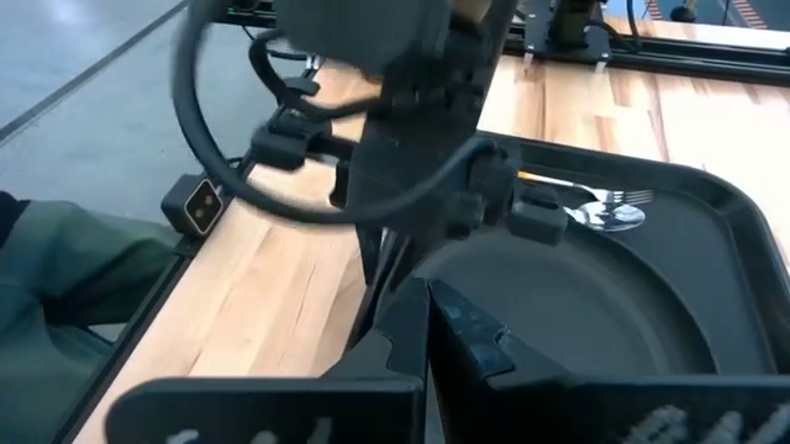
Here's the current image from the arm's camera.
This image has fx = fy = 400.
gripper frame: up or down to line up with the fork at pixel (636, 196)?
In gripper coordinates, the vertical direction toward the fork at pixel (636, 196) is down.
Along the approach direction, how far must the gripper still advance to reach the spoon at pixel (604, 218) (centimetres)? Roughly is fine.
Approximately 29 cm.
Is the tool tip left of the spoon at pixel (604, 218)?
Yes
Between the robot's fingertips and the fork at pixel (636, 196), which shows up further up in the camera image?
The fork at pixel (636, 196) is further up in the camera image.
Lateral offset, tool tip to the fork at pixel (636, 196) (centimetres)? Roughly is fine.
26 cm to the right to line up with the fork at pixel (636, 196).
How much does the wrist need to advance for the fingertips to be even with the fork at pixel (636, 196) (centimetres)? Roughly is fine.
Roughly 33 cm ahead of the tips.
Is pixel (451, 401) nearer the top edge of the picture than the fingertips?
No.
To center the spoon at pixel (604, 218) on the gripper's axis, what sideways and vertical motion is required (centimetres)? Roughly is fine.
To center the spoon at pixel (604, 218) on the tool axis, the gripper moves 21 cm to the right and 8 cm down.
